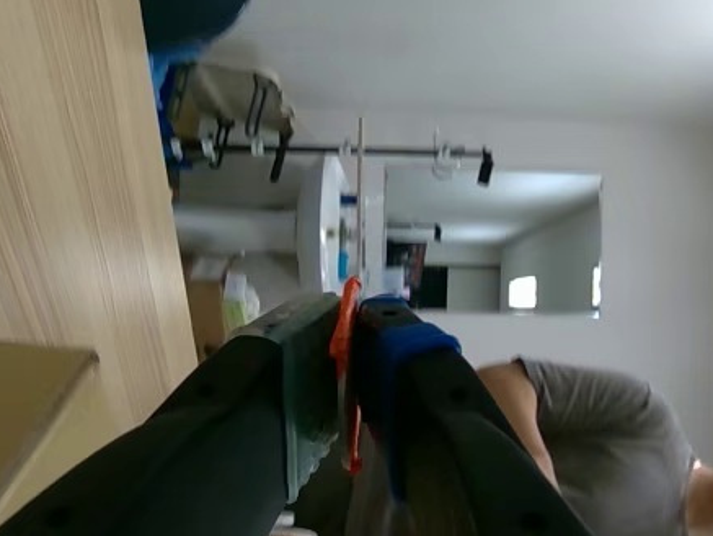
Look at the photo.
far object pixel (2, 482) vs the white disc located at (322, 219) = the white disc located at (322, 219)
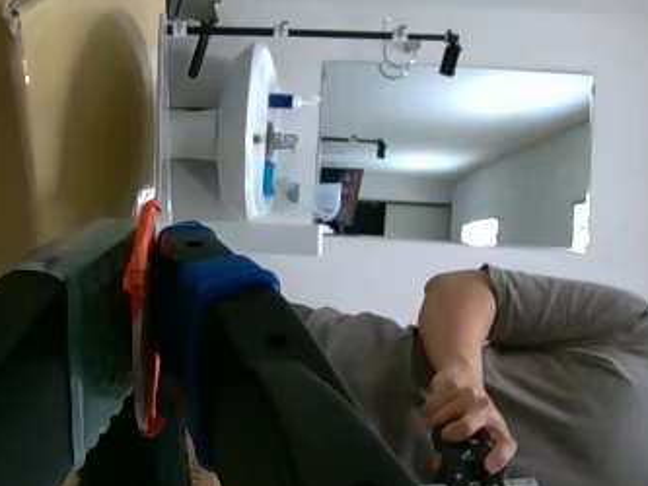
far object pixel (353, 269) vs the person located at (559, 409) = pixel (353, 269)
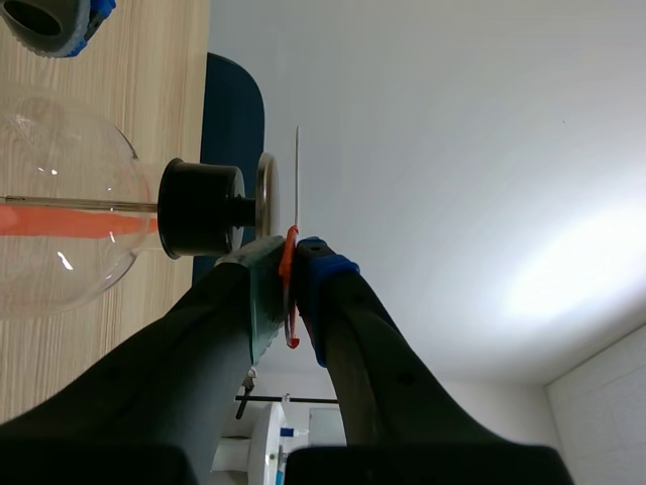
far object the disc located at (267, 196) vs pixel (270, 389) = pixel (270, 389)
